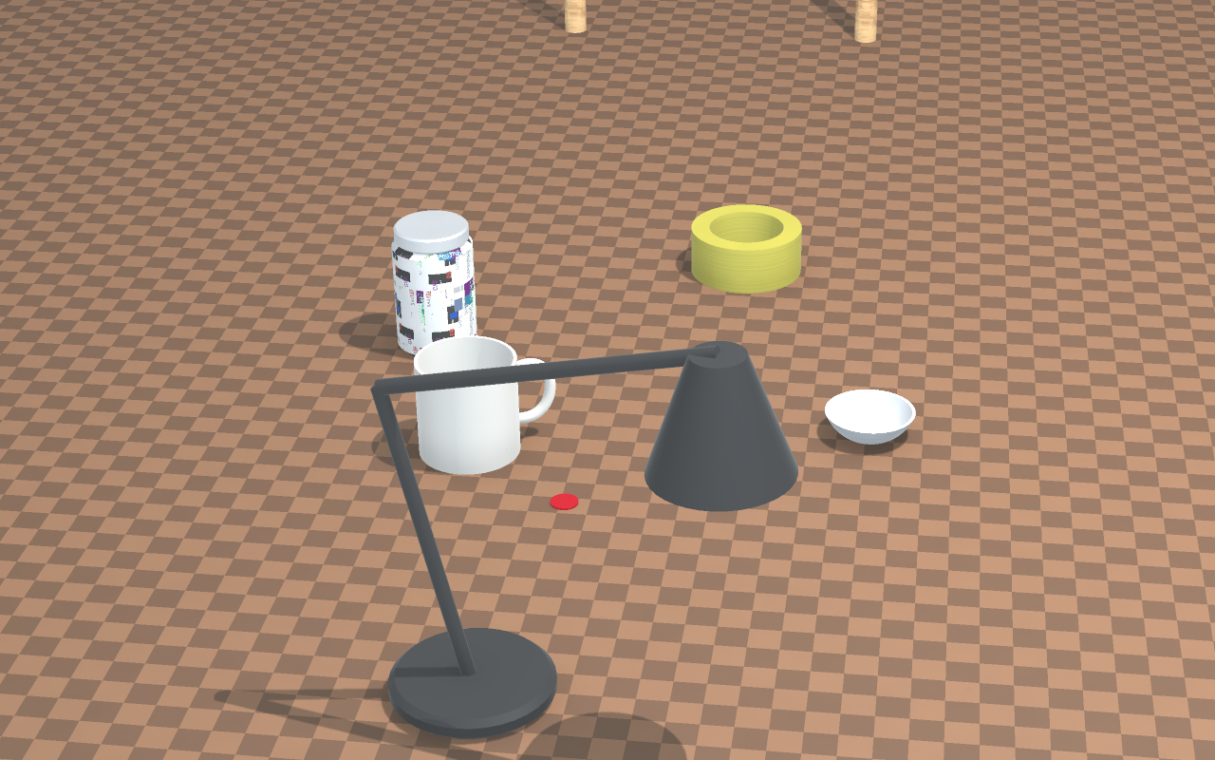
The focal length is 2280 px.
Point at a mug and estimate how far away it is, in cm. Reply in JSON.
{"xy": [472, 413], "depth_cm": 197.4}
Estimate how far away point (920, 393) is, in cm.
211.8
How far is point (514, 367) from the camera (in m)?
1.572
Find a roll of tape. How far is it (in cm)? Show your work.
Position in the image: (746, 248)
Edge pixels: (692, 248), (800, 248)
Apparent size = 800 - 692 = 108 px
Physical size: about 10.9 cm
Distance from the camera = focal length * physical size / apparent size = 2280 * 10.9 / 108 = 230.1 cm
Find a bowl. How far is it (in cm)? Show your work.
Position in the image: (869, 415)
Edge pixels: (827, 417), (914, 417)
Apparent size = 914 - 827 = 87 px
Physical size: about 7.8 cm
Distance from the camera = focal length * physical size / apparent size = 2280 * 7.8 / 87 = 204.4 cm
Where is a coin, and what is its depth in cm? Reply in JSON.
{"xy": [564, 502], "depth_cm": 195.5}
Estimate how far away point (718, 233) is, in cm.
236.7
